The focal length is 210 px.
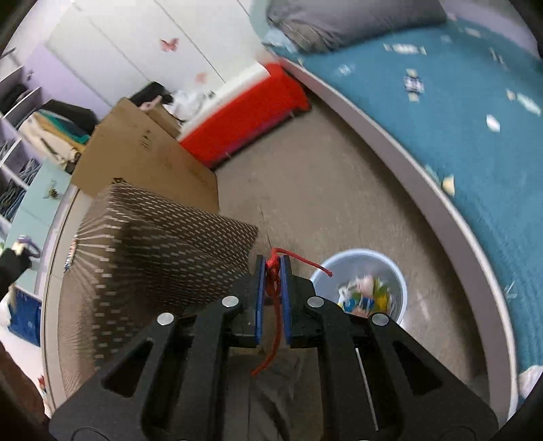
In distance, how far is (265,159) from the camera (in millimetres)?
1211

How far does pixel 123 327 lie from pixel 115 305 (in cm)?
2.2

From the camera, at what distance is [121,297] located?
140mm

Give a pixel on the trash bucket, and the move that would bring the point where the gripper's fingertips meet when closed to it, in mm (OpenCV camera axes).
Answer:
(400, 298), offset (294, 170, 258)

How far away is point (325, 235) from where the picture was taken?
812 mm

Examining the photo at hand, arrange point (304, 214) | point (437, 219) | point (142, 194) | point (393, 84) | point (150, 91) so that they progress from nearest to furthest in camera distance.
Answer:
point (142, 194) → point (437, 219) → point (393, 84) → point (304, 214) → point (150, 91)

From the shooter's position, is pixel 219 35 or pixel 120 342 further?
pixel 219 35

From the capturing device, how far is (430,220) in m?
0.376

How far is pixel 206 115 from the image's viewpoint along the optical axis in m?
1.111

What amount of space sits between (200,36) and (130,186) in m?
1.281

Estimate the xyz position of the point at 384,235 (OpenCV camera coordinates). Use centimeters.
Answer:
(40.9, 9.4, 68.6)

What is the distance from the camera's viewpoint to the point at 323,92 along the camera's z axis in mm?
714

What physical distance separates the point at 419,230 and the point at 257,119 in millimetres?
1032

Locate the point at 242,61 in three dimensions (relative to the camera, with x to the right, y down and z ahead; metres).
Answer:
(-0.211, -1.013, 1.168)

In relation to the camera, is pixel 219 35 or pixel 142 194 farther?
pixel 219 35

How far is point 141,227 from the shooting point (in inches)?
7.55

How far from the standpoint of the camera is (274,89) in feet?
3.438

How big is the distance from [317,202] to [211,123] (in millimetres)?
759
